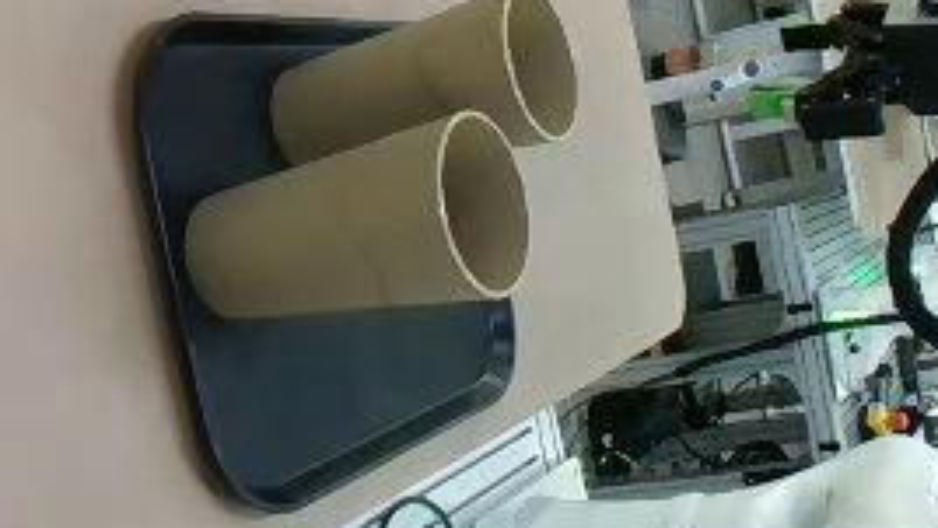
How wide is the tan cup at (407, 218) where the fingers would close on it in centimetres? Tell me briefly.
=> 7 cm
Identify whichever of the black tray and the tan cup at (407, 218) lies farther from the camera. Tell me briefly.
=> The black tray is deeper.
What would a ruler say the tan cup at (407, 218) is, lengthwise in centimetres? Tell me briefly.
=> Roughly 17 cm.
